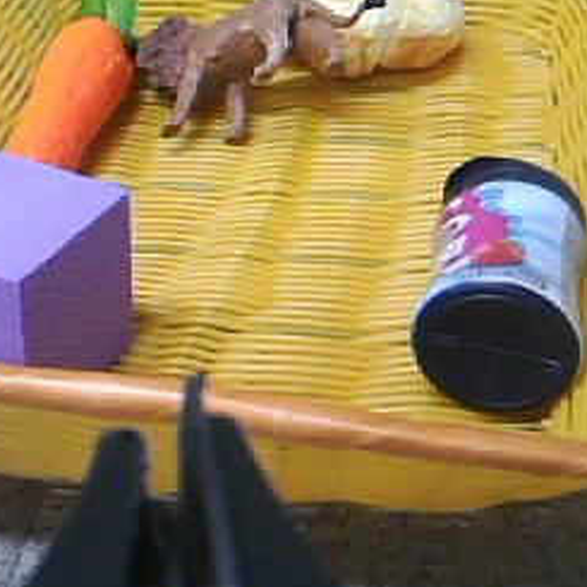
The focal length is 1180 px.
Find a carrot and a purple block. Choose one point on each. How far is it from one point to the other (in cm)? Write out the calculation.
Carrot: at (87, 70), depth ≈ 50.8 cm
Purple block: at (1, 262), depth ≈ 33.3 cm
Gap in the image plane ≈ 7.4 cm
Depth gap = 50.8 − 33.3 = 17.5 cm
Total distance = √(gap in the image plane² + depth gap²) = √(7.4² + 17.5²) = 19.0 cm
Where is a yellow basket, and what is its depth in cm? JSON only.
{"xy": [283, 245], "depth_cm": 44.5}
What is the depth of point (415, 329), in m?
0.35
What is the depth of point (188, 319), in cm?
40.6
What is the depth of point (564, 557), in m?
0.32
